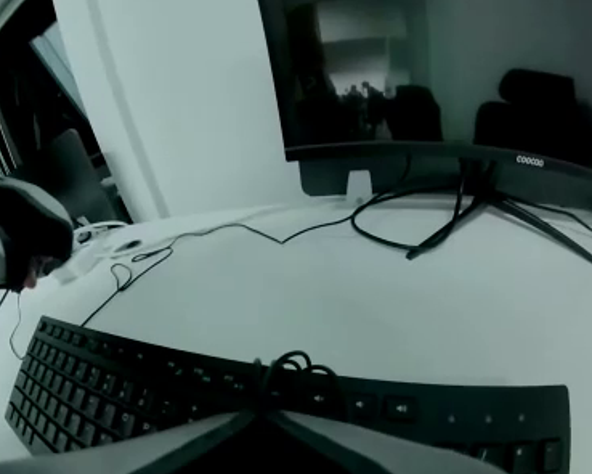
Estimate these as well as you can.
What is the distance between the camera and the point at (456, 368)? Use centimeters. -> approximately 15.6 centimeters
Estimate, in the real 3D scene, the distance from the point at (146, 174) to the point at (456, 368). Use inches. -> approximately 26.6 inches
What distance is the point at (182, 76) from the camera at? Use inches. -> approximately 17.4 inches
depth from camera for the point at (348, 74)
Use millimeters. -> approximately 251 millimeters
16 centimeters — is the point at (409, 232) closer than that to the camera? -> no
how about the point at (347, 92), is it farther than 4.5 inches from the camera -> yes
